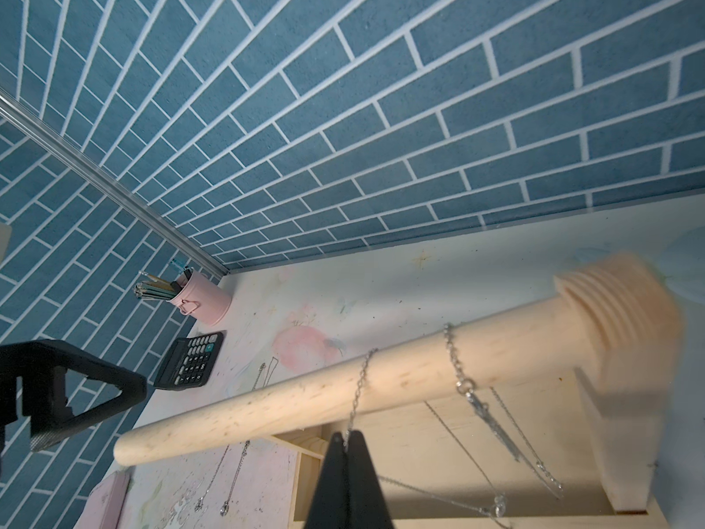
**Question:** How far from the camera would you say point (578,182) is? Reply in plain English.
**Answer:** From the lens, point (578,182) is about 14.6 in away.

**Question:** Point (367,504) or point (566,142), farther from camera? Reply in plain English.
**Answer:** In terms of distance to the camera, between point (367,504) and point (566,142) the larger belongs to point (566,142).

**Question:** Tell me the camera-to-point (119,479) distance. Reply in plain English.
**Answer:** Looking through the camera, point (119,479) is about 21.0 in away.

